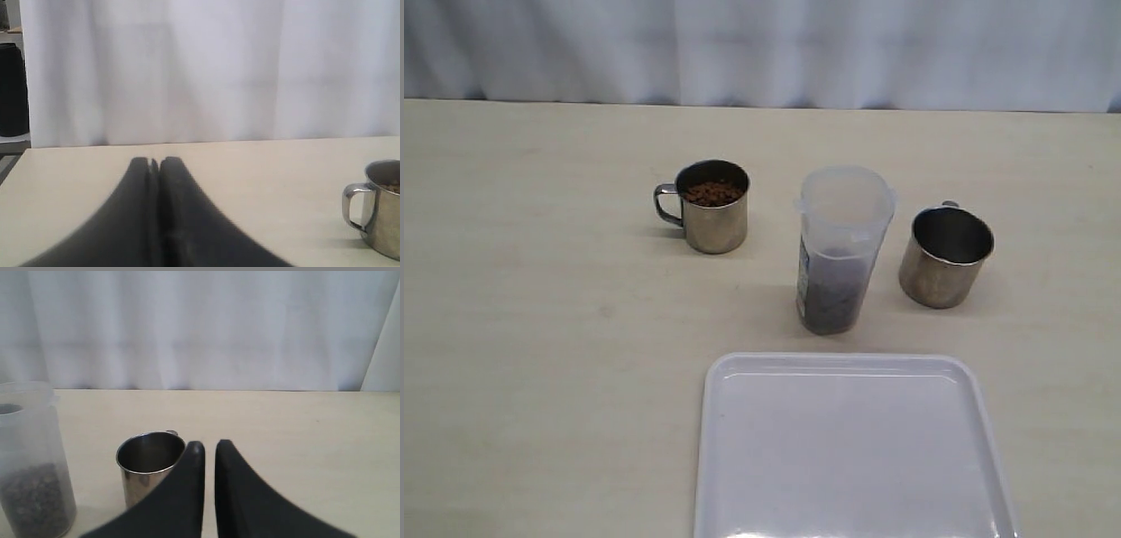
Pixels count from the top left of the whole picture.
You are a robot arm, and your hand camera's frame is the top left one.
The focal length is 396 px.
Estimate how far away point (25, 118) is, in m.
0.808
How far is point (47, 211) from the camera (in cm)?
53.1
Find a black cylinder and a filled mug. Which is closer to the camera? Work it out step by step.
Black cylinder: pixel (6, 88), depth ≈ 78.2 cm
Filled mug: pixel (392, 210), depth ≈ 40.0 cm
Depths: 40.0 < 78.2
Closer to the camera: filled mug
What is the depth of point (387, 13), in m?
0.644
